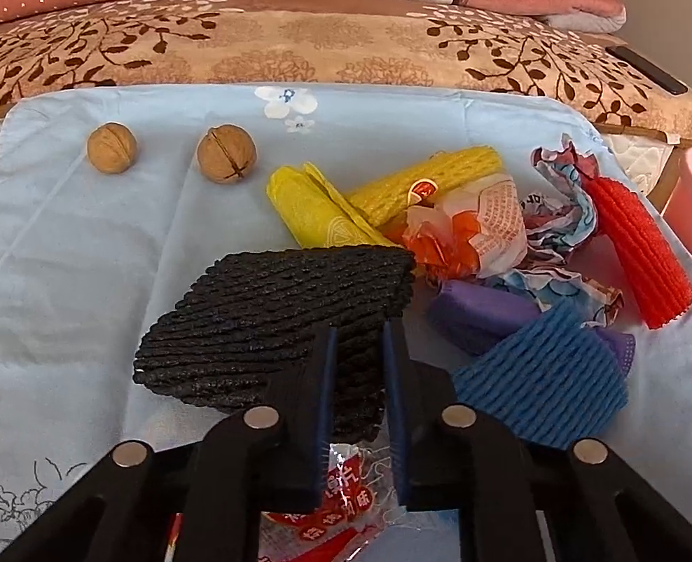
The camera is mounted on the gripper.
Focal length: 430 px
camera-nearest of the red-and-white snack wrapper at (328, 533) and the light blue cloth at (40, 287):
the red-and-white snack wrapper
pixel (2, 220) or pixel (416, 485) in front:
pixel (416, 485)
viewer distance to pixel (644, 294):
7.8 inches
